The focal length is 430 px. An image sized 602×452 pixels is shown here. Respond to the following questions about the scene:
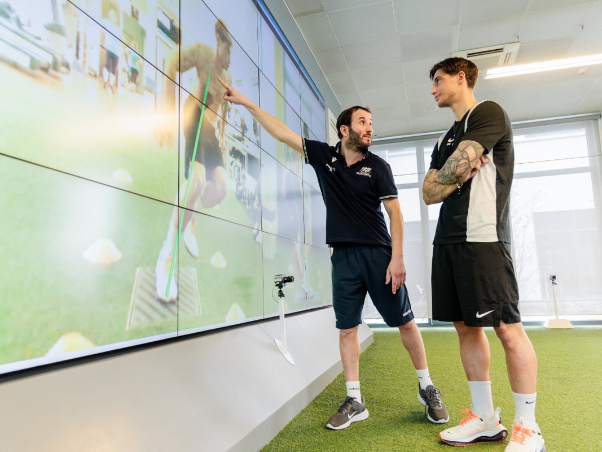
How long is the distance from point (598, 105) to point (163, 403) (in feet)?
23.2

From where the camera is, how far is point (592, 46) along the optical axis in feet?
14.7

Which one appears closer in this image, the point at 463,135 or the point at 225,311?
the point at 463,135

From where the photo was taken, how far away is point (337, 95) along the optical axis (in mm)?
5583

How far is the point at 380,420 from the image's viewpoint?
5.92 feet

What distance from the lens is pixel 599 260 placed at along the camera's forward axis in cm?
610

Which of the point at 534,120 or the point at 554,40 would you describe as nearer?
the point at 554,40

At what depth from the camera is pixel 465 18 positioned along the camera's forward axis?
397 centimetres

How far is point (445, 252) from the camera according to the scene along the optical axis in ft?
5.12

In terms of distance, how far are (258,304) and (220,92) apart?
115cm

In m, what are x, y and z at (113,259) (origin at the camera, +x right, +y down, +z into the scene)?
(-0.57, 0.10, 1.32)

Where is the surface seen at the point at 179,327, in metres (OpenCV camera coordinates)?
(-0.46, 0.39, 1.66)

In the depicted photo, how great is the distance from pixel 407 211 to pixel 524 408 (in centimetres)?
574

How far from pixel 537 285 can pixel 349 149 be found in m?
5.45

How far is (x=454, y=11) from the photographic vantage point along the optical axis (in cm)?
386

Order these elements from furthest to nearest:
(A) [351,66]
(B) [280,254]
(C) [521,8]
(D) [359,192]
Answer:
1. (A) [351,66]
2. (C) [521,8]
3. (B) [280,254]
4. (D) [359,192]

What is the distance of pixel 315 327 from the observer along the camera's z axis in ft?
9.98

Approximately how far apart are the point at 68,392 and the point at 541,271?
6.64 metres

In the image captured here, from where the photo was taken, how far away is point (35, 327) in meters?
1.05

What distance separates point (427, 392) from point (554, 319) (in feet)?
16.2

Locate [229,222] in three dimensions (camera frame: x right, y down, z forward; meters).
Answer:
(-0.35, -0.02, 2.15)

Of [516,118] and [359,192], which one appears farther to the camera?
[516,118]

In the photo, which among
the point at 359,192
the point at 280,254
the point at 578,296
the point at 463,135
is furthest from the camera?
the point at 578,296
